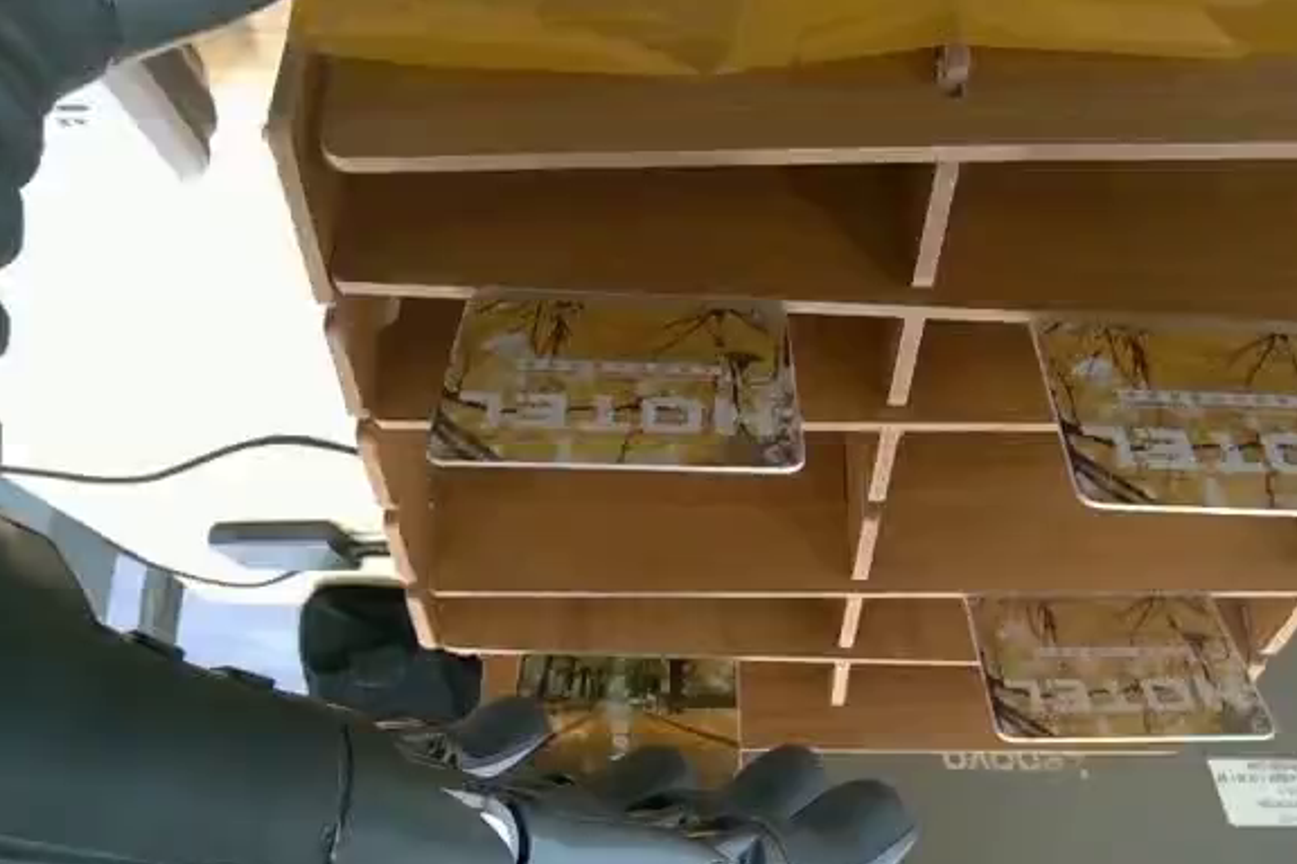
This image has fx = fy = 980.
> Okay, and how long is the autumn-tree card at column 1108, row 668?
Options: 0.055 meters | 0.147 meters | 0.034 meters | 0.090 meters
0.055 meters
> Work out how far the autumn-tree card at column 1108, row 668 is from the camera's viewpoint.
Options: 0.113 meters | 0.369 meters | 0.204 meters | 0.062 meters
0.204 meters
